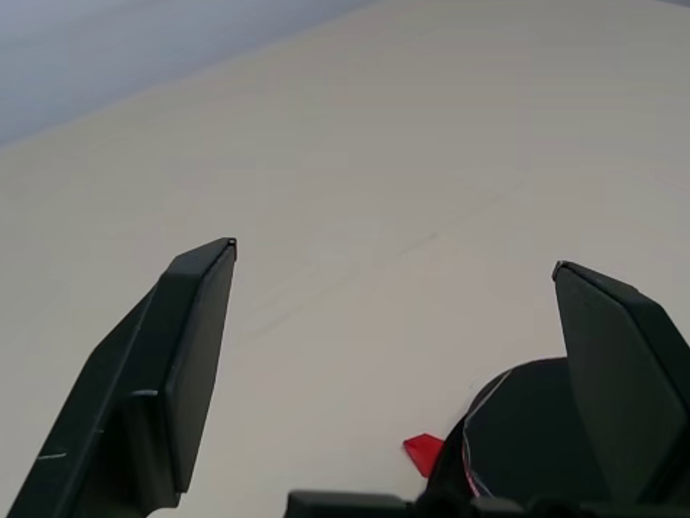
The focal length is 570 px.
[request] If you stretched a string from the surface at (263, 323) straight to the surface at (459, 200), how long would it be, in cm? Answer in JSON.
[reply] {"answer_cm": 20.5}
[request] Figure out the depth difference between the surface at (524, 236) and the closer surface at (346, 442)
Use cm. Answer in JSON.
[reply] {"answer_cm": 11.1}
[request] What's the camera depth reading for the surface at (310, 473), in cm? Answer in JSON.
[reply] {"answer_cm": 33.7}
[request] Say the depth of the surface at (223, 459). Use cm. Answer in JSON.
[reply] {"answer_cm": 35.5}
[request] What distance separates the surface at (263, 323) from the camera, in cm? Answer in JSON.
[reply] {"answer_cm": 43.1}
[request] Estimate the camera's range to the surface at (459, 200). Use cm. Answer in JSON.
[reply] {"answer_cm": 50.7}
